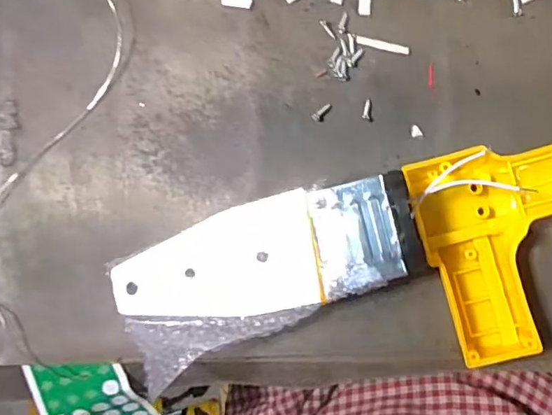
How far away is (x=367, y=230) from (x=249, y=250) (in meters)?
0.07

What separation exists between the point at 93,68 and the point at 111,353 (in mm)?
187

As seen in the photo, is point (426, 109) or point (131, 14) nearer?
point (426, 109)

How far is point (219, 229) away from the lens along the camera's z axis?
0.30 metres

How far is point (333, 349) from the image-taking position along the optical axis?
30.3 cm

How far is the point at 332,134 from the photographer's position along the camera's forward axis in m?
0.30

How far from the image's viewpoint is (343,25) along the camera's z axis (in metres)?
0.30

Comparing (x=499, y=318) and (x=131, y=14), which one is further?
(x=131, y=14)

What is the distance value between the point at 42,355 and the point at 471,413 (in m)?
0.30

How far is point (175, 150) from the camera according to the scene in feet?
1.06

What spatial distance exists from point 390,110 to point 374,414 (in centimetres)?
23.3

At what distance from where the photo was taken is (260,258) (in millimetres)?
289

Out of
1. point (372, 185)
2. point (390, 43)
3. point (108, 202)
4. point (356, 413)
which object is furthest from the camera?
point (356, 413)

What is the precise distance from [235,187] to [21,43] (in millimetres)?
180

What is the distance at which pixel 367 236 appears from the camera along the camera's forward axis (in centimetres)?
26.9

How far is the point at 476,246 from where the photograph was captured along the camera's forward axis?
0.28 meters

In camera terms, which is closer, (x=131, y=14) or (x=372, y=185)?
(x=372, y=185)

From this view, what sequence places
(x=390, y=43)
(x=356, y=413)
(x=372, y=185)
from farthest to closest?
(x=356, y=413) > (x=390, y=43) > (x=372, y=185)

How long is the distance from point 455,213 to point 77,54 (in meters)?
0.27

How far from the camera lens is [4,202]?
0.34 m

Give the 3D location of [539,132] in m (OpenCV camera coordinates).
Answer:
(0.167, -0.047, 0.282)

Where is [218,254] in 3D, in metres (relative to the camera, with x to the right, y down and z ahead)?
(-0.033, 0.027, 0.299)

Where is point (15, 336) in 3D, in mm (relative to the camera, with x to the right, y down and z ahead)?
(-159, 79, 334)
